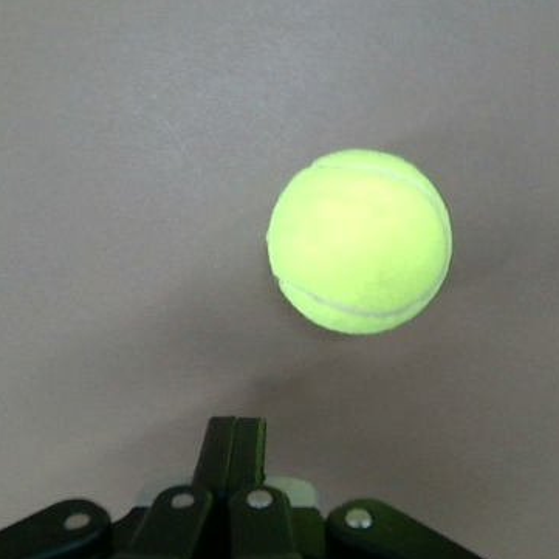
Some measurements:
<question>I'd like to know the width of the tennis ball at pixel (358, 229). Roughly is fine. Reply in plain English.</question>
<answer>To fit around the tennis ball at pixel (358, 229), the fingers should spread 6cm.</answer>
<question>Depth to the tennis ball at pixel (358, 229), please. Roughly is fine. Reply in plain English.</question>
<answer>The range from the camera to the tennis ball at pixel (358, 229) is 19cm.</answer>
